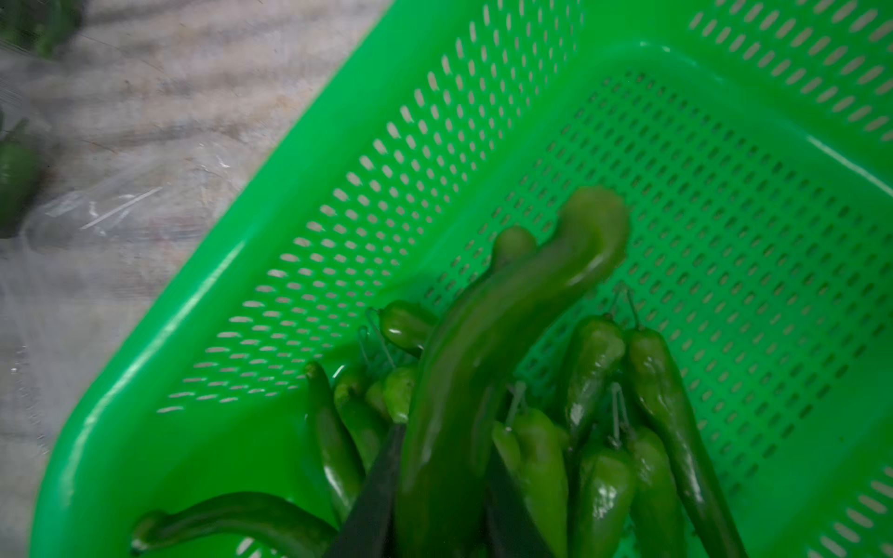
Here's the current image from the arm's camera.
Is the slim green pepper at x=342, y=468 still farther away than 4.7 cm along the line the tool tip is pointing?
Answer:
no
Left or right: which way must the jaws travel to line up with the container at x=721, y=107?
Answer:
I'm going with right.
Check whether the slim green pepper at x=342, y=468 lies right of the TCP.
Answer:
no
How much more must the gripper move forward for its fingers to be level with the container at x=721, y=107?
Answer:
About 12.1 cm along the axis.
